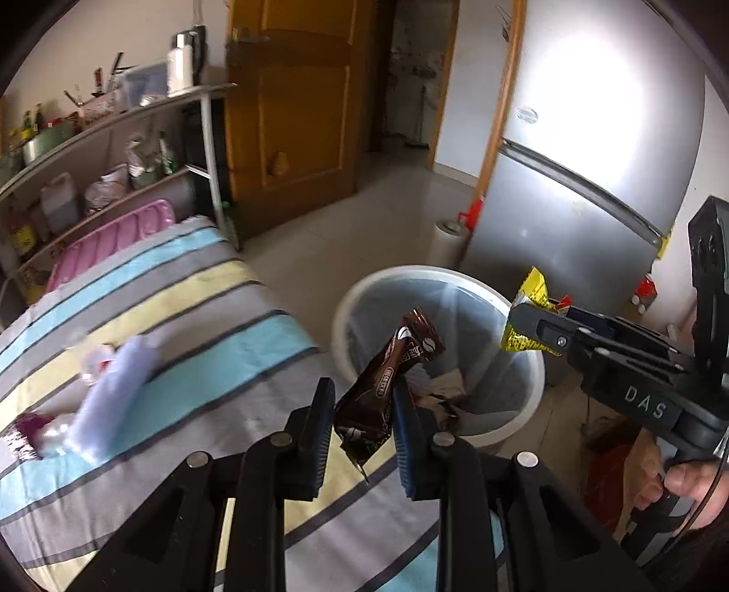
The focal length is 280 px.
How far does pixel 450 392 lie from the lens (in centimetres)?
40.1

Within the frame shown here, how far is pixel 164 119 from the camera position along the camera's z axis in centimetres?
76.4

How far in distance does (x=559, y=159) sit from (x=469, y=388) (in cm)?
54.1

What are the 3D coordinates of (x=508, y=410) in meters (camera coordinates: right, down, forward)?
(0.168, 0.110, 0.273)

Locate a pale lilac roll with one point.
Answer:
(114, 392)

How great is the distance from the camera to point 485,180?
102.2 centimetres

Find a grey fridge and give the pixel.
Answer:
[592,182]

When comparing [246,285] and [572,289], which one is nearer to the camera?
[246,285]

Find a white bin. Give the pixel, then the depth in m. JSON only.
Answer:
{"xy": [438, 273], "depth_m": 0.365}

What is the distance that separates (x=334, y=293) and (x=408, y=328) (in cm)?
89.3

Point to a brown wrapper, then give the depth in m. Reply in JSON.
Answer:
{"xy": [387, 387], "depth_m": 0.111}

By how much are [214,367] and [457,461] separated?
18.5cm

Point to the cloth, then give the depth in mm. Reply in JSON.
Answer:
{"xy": [205, 328], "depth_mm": 214}

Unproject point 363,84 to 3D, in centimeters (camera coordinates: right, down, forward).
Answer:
(1.9, -121.3, 112.1)

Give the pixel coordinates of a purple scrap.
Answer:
(23, 431)

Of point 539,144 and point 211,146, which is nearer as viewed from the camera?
point 539,144

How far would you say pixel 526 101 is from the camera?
0.41 metres

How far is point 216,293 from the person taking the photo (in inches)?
9.57

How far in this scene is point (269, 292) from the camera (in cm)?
26.1

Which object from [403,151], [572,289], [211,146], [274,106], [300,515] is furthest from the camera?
[403,151]

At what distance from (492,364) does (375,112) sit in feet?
9.34

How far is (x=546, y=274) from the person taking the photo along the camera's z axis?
23.75 inches

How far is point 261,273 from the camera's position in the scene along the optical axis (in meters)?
1.05
